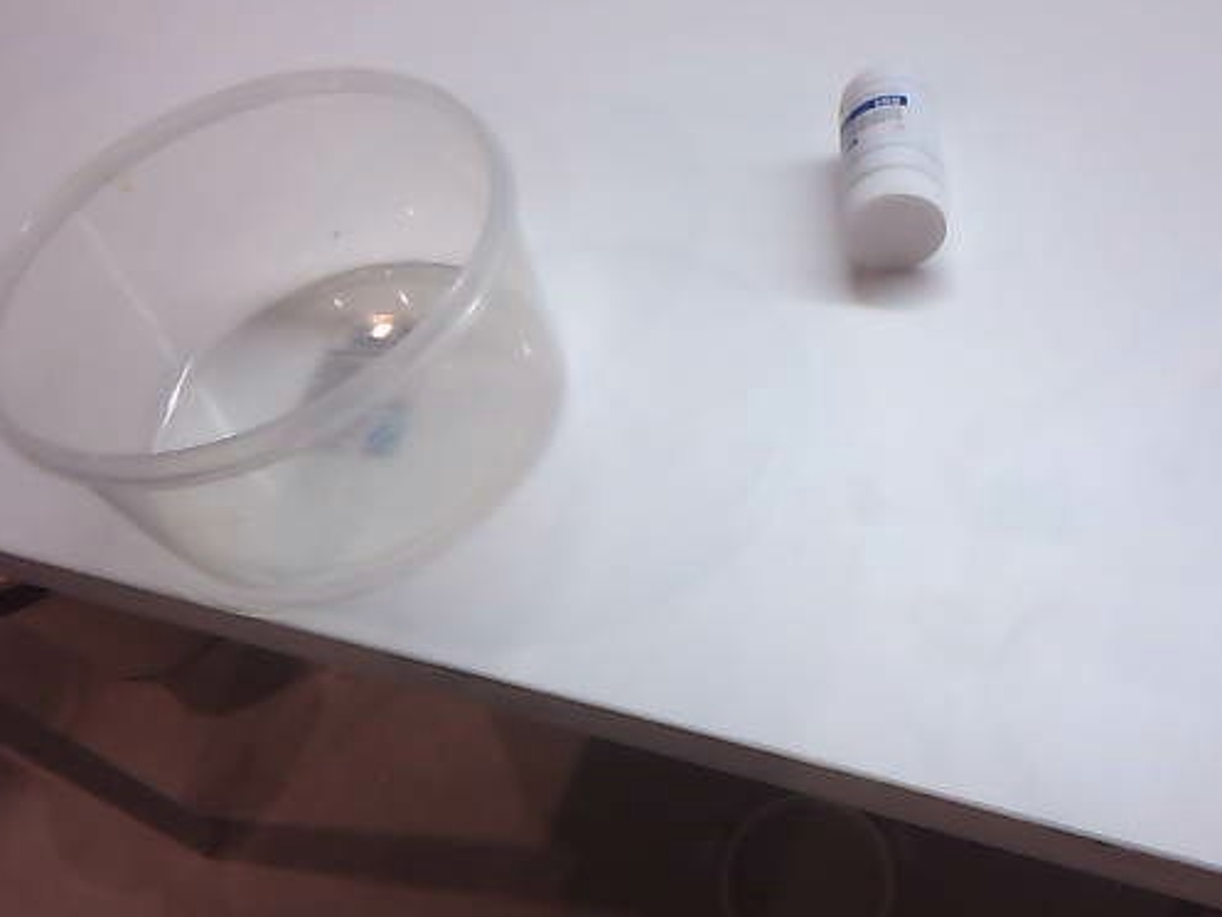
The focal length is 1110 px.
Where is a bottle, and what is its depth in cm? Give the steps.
Location: (891, 163)
Edges: (892, 70), (892, 266)
Size in the image = 266 - 70 = 196 px
Real size ≈ 6.5 cm
Depth = focal length * real size / size in the image = 1110 * 6.5 / 196 = 36.8 cm
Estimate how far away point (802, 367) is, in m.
0.346
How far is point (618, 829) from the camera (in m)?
1.085
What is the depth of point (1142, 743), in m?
0.263
